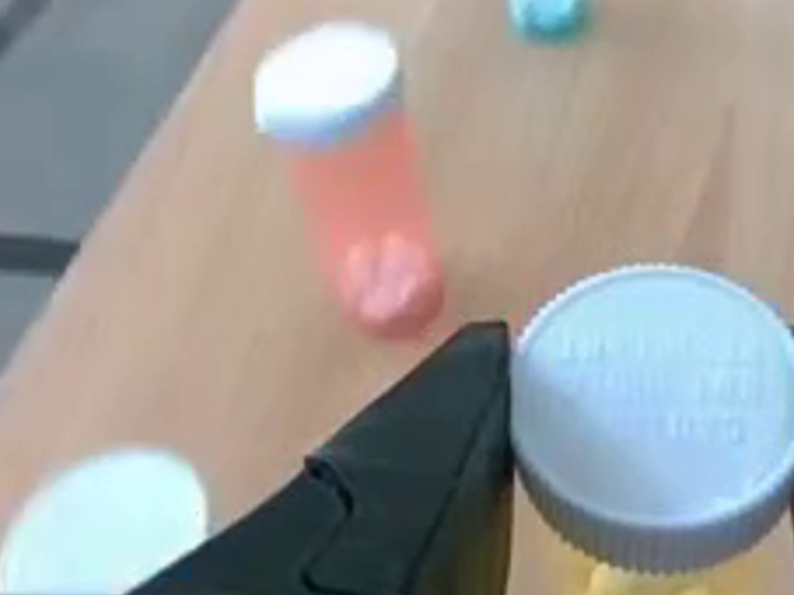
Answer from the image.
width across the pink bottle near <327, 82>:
0.9 inches
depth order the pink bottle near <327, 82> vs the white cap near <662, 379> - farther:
The pink bottle
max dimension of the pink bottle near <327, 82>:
2.5 inches
